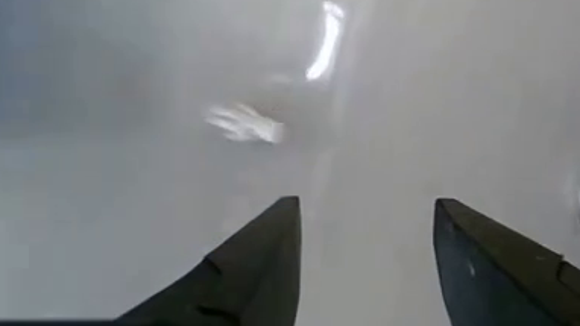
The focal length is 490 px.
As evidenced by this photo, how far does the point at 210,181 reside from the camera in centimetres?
26.0

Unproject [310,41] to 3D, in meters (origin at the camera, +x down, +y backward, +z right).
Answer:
(-0.063, -0.253, 0.011)

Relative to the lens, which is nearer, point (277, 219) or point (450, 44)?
point (277, 219)

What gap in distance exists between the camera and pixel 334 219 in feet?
0.893

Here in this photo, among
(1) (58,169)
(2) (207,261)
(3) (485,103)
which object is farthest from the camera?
(3) (485,103)

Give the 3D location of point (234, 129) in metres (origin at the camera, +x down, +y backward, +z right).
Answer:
(-0.017, -0.254, -0.028)

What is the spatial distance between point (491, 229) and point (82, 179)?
215 mm

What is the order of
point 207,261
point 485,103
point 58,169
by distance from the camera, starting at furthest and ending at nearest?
point 485,103 > point 58,169 > point 207,261

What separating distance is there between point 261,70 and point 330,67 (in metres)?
0.036

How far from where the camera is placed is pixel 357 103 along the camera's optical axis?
262 millimetres

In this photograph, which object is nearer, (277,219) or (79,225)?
(277,219)

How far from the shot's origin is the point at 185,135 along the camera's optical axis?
0.833 feet

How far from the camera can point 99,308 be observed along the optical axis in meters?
0.265

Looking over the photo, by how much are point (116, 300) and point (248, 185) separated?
3.56 inches

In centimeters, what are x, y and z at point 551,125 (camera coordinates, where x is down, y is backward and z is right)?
(-2.2, -27.9, 15.5)

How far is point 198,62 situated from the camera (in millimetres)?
248

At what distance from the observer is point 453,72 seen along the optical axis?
0.871ft

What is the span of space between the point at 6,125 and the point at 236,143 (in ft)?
0.357

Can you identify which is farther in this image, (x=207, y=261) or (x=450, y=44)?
(x=450, y=44)

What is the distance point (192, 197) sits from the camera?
0.260 metres

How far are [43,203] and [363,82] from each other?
0.567 feet

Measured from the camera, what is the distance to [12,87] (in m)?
0.240
